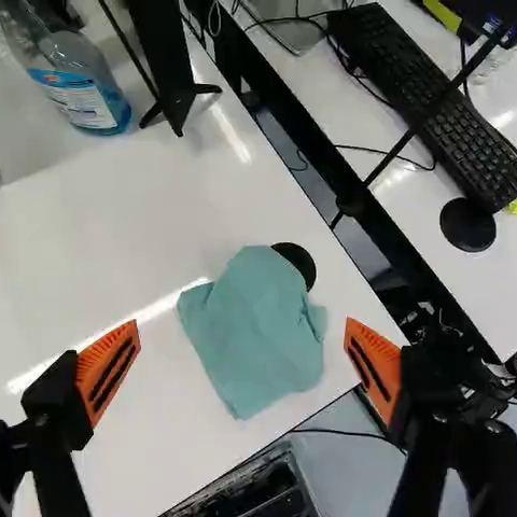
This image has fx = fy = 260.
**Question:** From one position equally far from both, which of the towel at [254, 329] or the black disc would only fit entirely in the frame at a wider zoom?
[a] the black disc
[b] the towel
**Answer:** b

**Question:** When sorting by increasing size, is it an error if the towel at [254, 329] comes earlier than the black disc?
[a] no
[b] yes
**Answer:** b

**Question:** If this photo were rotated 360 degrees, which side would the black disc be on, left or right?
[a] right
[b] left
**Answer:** a

